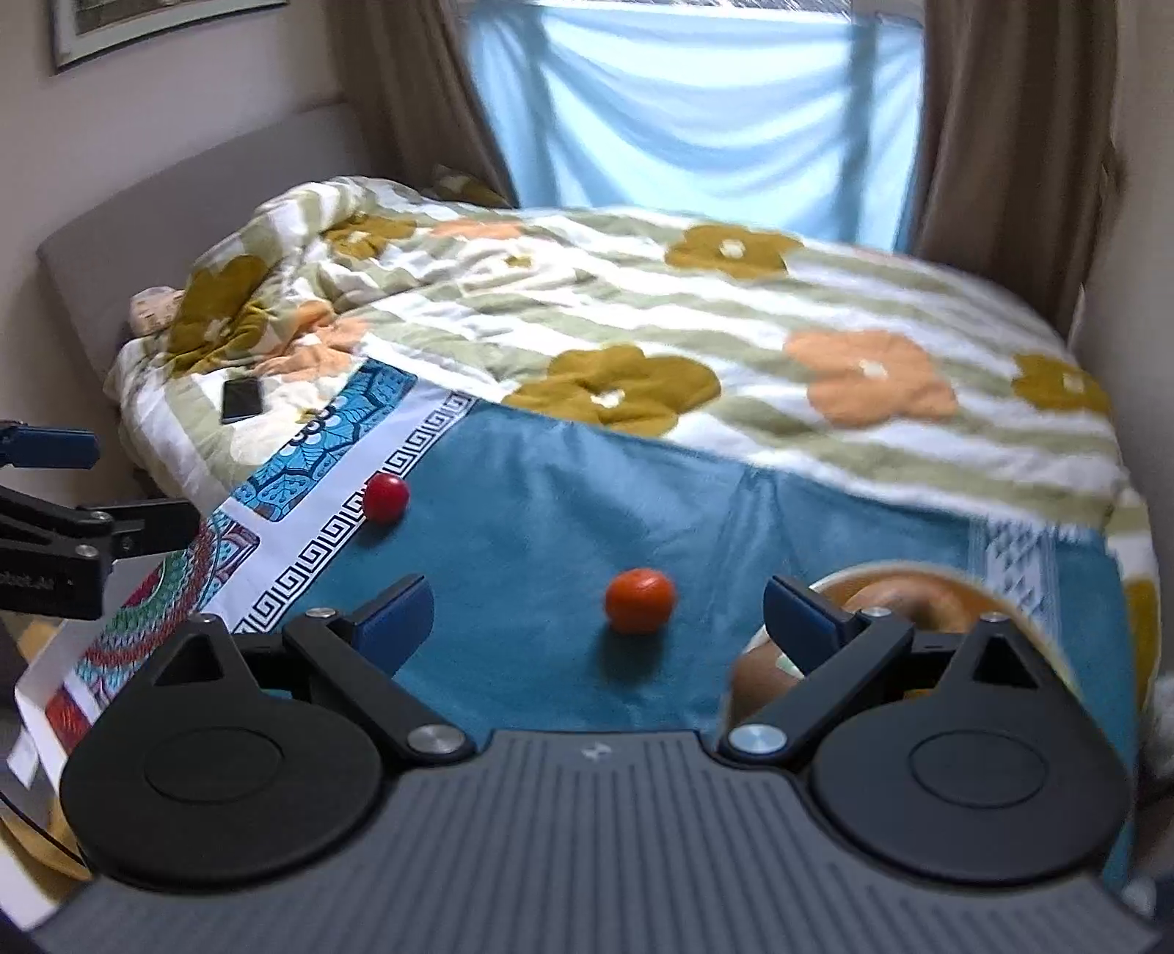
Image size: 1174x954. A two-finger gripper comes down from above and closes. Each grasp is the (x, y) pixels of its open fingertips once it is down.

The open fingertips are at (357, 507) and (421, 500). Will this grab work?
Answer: Yes

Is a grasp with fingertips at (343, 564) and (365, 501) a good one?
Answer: No

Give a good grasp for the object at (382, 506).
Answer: [[351, 522], [423, 489]]

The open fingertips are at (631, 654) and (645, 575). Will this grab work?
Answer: Yes

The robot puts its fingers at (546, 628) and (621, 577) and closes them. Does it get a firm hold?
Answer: No

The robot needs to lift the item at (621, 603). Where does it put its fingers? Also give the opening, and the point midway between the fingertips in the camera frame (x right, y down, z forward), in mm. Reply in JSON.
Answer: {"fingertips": [[625, 669], [643, 562]], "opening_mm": 68, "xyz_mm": [22, 87, 284]}

